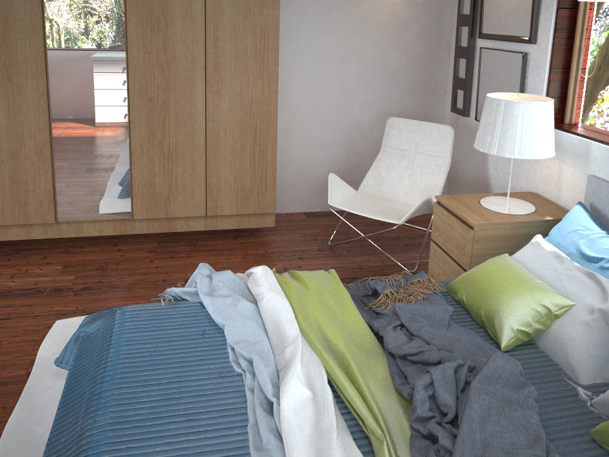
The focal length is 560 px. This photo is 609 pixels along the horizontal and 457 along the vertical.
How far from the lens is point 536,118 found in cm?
268

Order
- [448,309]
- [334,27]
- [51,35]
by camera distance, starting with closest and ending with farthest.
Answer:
[448,309] < [51,35] < [334,27]

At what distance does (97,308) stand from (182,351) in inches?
41.1

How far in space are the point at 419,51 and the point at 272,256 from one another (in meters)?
1.89

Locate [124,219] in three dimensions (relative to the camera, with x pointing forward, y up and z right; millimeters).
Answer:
(3491, 59, -1105)

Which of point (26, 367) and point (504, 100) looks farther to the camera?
point (504, 100)

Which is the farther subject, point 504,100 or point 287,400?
point 504,100

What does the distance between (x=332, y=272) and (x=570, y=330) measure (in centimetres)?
96

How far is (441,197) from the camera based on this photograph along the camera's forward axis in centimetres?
312

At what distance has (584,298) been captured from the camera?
2124 millimetres

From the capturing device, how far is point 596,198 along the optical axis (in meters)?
2.75

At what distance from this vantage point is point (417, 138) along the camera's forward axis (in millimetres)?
3743

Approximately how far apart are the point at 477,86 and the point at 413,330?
227 centimetres

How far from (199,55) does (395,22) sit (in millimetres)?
1571

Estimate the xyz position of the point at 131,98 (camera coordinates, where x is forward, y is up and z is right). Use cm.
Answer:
(320, 75, -101)

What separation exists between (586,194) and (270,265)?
1.77m

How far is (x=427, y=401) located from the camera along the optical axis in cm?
163

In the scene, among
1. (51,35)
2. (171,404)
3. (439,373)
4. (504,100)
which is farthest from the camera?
(51,35)

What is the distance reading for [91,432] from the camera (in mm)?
1742

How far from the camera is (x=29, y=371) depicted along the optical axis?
2.47 m

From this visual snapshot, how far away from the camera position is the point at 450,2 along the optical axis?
3.97 m

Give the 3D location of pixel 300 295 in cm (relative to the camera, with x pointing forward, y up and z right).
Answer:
(231, -26, -2)

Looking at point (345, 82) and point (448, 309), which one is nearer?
point (448, 309)
